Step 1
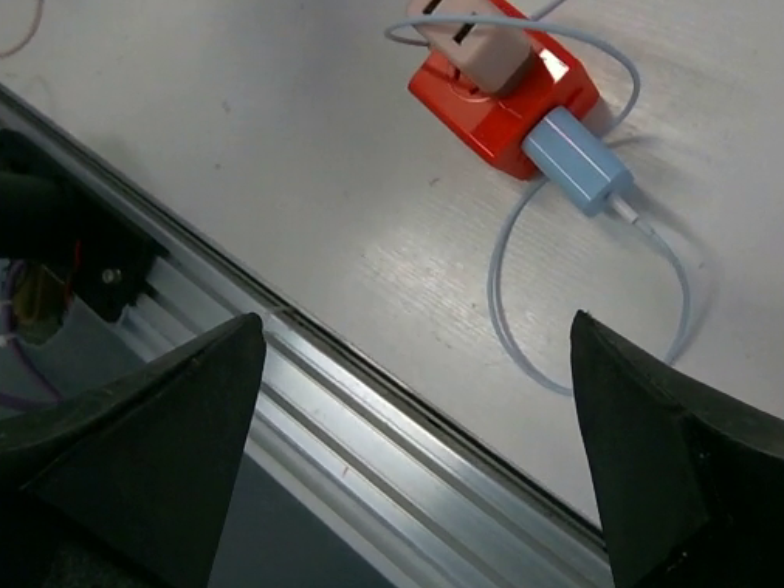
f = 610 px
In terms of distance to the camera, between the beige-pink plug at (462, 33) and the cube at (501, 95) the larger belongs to the cube.
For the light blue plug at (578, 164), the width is 2.6 cm.
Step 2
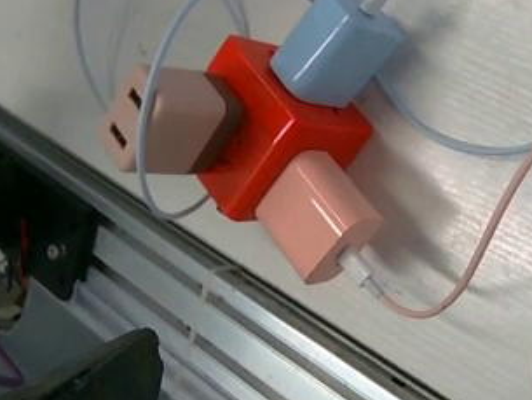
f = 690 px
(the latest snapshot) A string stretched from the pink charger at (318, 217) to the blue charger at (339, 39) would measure 7.3 cm.
